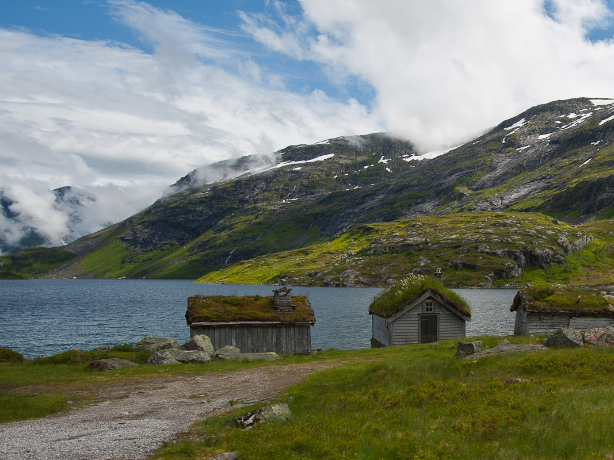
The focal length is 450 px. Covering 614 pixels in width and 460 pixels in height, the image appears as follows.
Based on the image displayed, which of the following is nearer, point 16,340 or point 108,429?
point 108,429

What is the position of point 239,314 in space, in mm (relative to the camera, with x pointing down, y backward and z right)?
(8222, -43673, -6596)

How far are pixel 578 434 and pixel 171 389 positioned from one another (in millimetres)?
19190

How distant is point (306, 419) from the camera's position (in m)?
14.5

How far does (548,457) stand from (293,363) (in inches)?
988

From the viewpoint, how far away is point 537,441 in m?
10.5

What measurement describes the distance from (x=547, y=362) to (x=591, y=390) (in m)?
4.40

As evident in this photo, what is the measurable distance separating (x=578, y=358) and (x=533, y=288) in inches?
1083

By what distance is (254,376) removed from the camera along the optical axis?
2710 centimetres

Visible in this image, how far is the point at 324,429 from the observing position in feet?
42.2

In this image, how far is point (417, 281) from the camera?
45.8 m

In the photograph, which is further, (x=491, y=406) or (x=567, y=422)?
(x=491, y=406)

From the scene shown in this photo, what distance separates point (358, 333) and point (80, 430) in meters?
59.1

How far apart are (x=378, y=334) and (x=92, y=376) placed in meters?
30.1

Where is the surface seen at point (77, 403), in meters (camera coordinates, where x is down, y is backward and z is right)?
(8.14, -20.91, -10.71)

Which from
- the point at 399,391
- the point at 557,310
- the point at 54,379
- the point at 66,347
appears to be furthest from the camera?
the point at 66,347

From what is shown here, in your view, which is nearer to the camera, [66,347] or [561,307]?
[561,307]

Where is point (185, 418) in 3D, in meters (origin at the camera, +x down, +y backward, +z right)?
(7.18, -17.08, -4.62)

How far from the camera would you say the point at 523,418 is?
12.4 m

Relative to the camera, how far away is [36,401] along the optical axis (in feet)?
70.2

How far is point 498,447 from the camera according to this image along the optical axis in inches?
410

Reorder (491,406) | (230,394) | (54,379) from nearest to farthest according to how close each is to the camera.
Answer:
(491,406) < (230,394) < (54,379)

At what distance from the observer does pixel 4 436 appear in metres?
14.8
